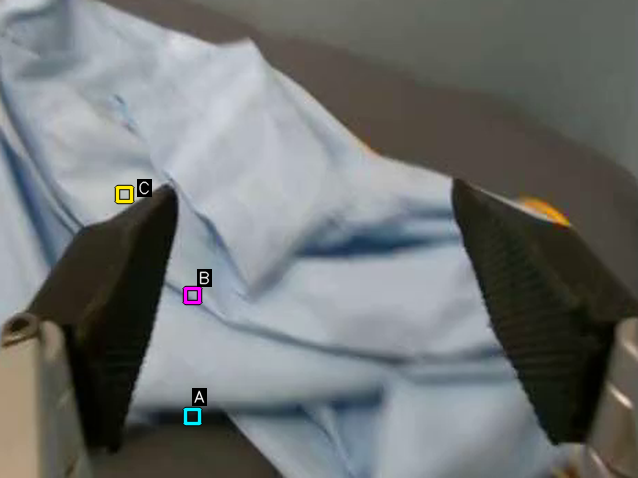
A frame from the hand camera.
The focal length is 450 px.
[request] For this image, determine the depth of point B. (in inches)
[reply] 11.6 inches.
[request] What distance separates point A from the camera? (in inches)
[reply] Point A sits about 11.7 inches away.
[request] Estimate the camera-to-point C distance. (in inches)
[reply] The depth is 13.1 inches.
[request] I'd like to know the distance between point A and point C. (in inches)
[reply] About 5.4 inches.
